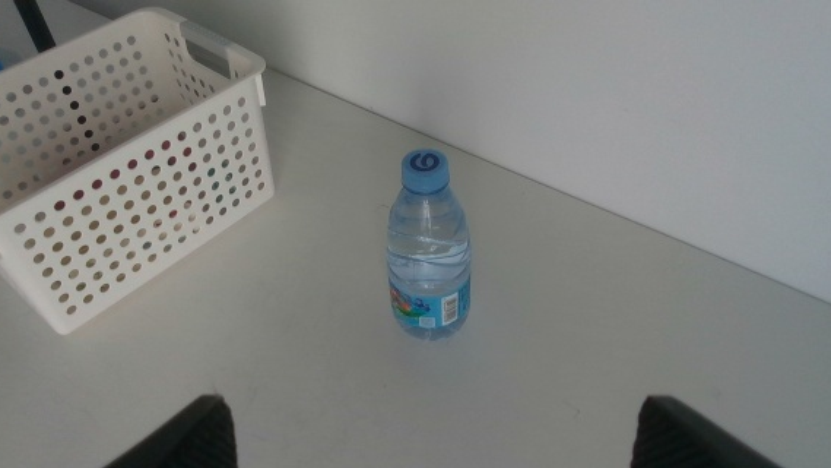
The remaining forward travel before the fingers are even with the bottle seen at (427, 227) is 0.341 metres.
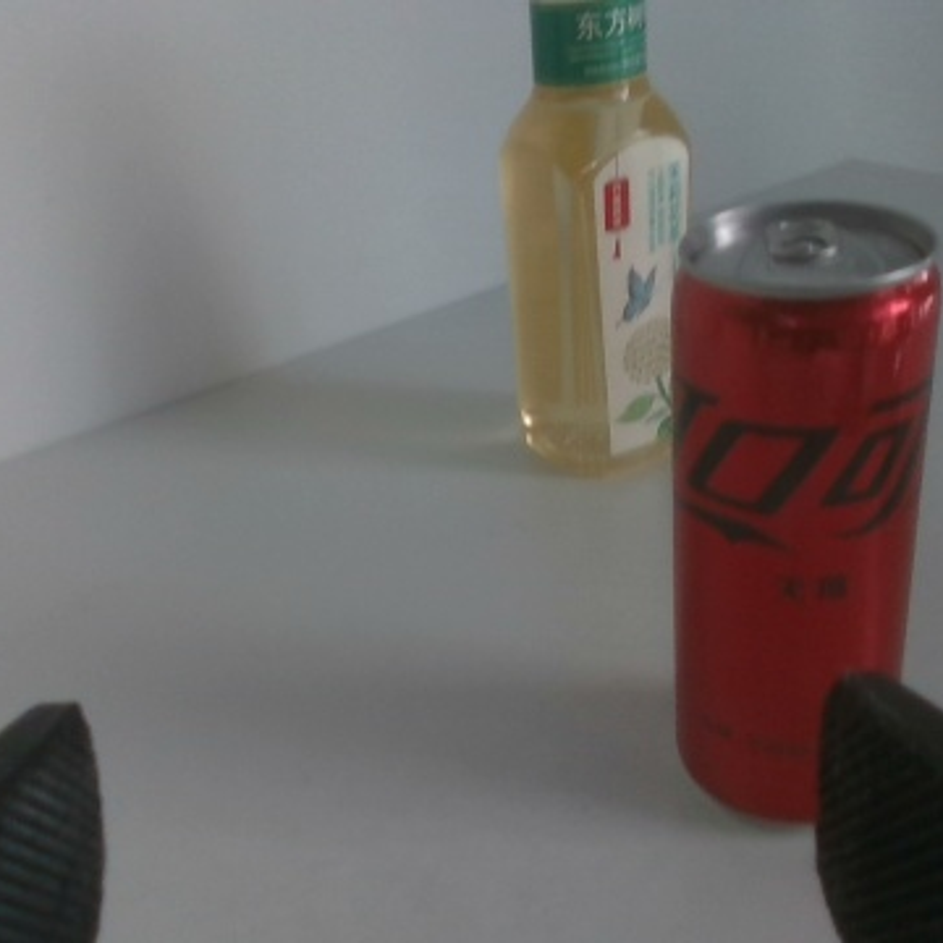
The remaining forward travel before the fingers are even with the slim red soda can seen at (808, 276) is 0.148 metres.
